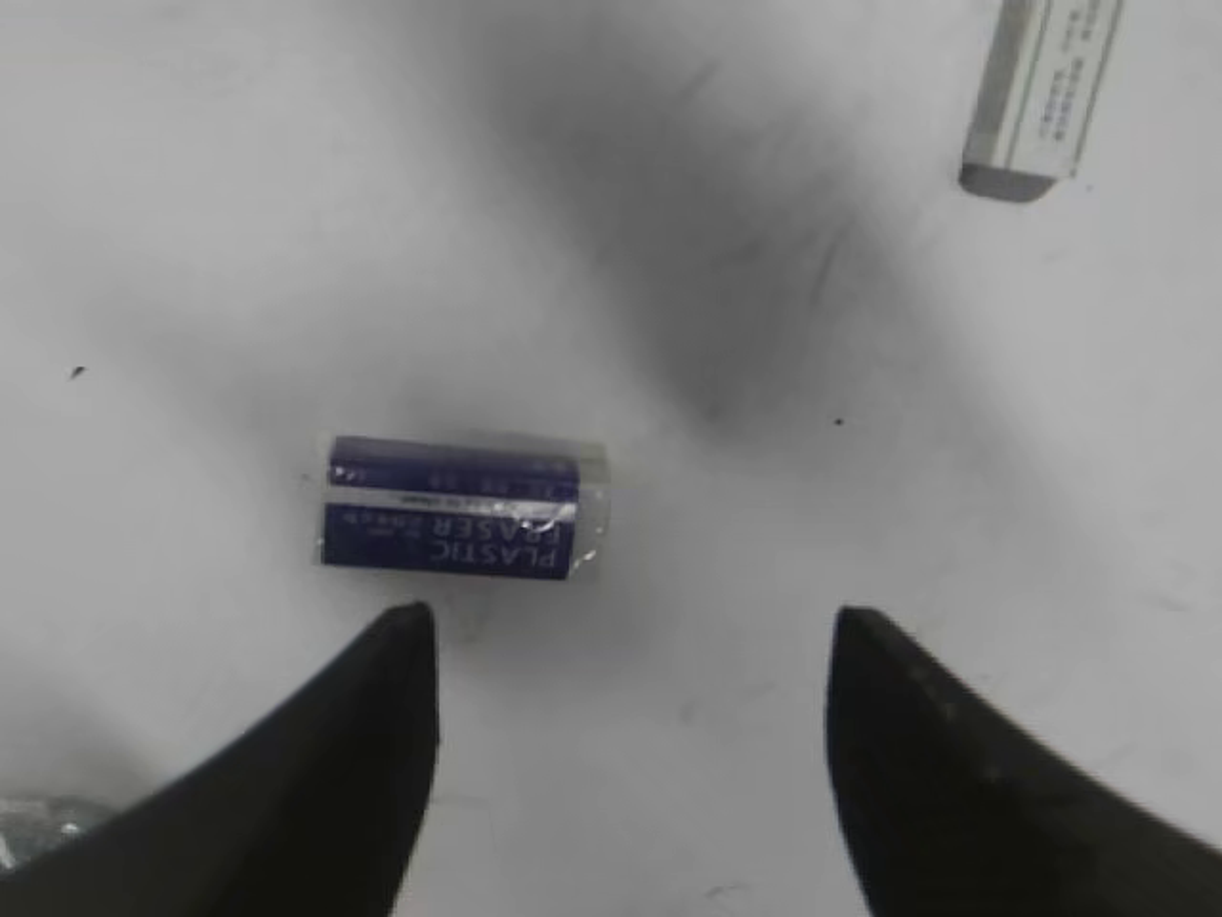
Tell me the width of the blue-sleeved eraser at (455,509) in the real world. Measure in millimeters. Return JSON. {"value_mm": 23}
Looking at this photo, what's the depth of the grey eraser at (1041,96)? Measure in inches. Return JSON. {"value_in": 6.1}
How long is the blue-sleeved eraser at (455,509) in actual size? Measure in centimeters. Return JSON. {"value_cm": 5.2}
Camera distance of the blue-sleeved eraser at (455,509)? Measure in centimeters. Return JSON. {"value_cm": 16.2}
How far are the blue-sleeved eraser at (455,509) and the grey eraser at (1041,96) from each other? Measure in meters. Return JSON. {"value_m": 0.119}
